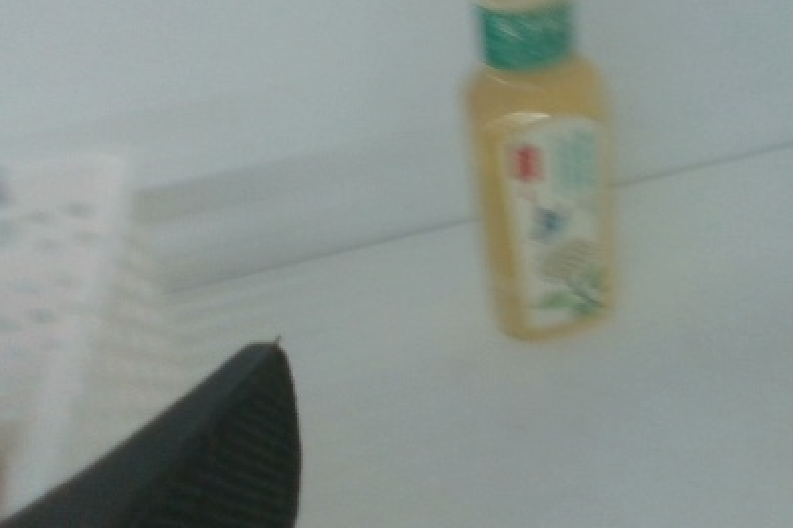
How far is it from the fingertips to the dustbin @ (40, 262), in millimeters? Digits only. 333
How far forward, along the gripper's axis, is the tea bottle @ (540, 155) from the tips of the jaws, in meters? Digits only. 0.261
